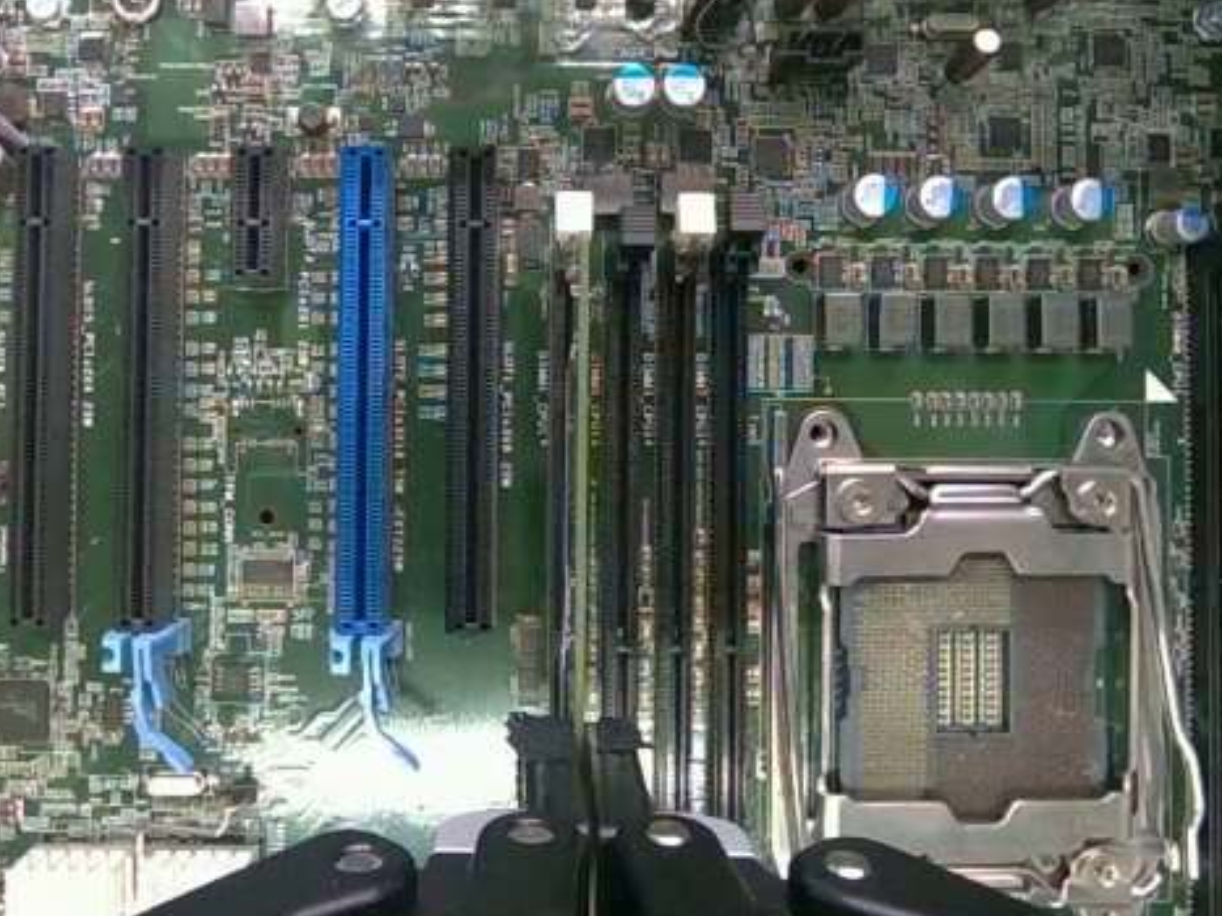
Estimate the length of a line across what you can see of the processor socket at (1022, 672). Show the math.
Real size: about 8.0 cm
Endpoints: (766, 668), (1177, 676)
Size in the image = sqrt((1177 - 766)^2 + (676 - 668)^2) = 411 px
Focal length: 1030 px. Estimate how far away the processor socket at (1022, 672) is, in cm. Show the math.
Depth = focal length * real size / size in the image = 1030 * 8.0 / 411 = 20.0 cm
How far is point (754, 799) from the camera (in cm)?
19.9
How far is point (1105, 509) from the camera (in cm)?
19.7
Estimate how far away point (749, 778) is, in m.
0.199
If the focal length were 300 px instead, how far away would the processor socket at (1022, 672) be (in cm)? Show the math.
Depth = focal length * real size / size in the image = 300 * 8.0 / 411 = 5.8 cm
